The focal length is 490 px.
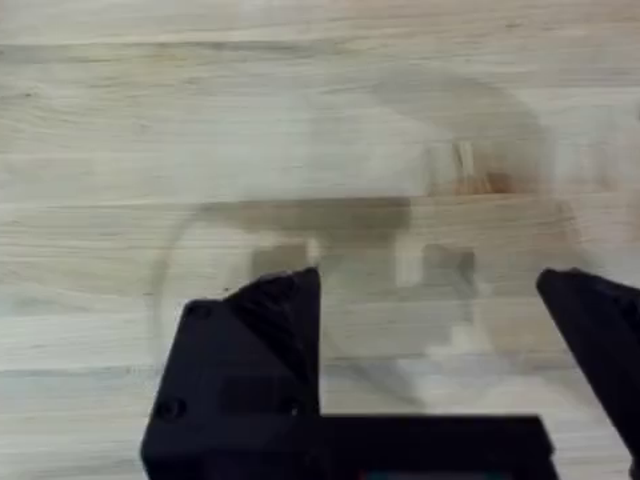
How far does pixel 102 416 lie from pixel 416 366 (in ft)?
0.894

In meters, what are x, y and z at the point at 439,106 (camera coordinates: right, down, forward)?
(0.104, -0.116, 0.423)

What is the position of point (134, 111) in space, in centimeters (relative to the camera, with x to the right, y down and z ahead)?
(-15.8, -10.9, 41.5)

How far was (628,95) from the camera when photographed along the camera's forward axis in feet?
1.404

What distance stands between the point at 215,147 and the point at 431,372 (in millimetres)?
269

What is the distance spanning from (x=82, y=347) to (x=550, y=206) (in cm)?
42.1

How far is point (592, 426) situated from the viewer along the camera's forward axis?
0.425 meters

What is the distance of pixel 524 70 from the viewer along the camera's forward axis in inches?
16.75

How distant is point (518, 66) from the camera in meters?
0.425

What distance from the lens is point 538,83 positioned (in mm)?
426

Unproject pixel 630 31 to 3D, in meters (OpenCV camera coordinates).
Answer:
(0.272, -0.183, 0.428)

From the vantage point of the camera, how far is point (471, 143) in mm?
423

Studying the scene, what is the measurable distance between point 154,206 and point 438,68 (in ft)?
0.892

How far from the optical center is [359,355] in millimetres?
419

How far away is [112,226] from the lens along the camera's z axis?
413mm

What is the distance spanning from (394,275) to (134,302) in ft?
0.734

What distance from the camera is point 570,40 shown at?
1.400 feet

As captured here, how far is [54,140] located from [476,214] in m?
0.367
